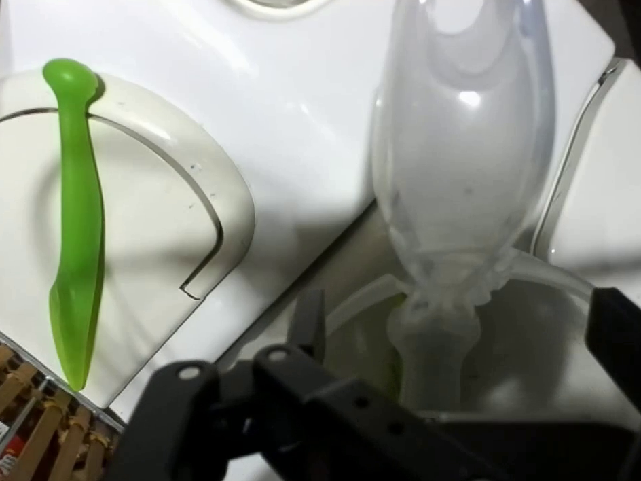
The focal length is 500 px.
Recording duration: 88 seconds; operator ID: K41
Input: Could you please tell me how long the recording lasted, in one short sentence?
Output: The recording lasted 88 seconds.
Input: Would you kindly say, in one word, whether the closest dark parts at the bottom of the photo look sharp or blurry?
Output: Blurry
Input: i need the depth for the spot at pixel (148, 251)
Output: Around 242 mm.
Input: Please give distance of the bright green utensil @ (78, 200) from the spot at pixel (277, 14).
Output: Around 118 mm.
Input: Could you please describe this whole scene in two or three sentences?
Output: A bright green utensil lies on a glossy white surface on the left, and a translucent plastic object with a flared shape is on the right. Some brown slats show in the lower left corner, and dark gripper parts cover the bottom of the view.
Input: Work out how far the bright green utensil @ (78, 200) is from the camera's viewpoint.
Output: Around 226 mm.
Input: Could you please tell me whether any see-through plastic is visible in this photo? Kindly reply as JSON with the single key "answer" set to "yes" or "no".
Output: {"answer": "yes"}
Input: how far apart the spot at pixel (264, 199) and the spot at pixel (597, 197)
Output: Around 182 mm.
